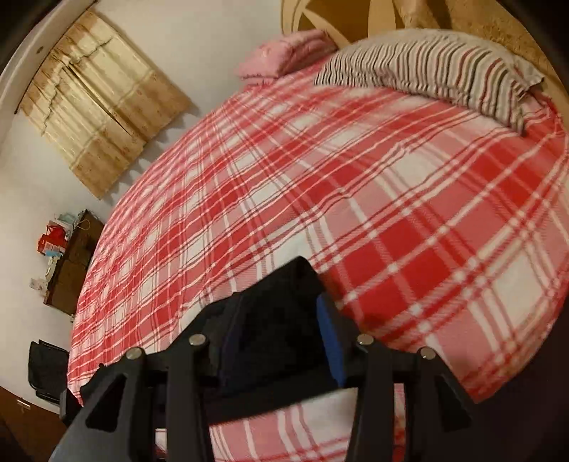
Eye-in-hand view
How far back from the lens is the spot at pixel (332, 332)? 8.5 cm
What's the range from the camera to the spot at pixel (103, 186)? 182.2 cm
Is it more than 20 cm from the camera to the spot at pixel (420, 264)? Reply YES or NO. NO
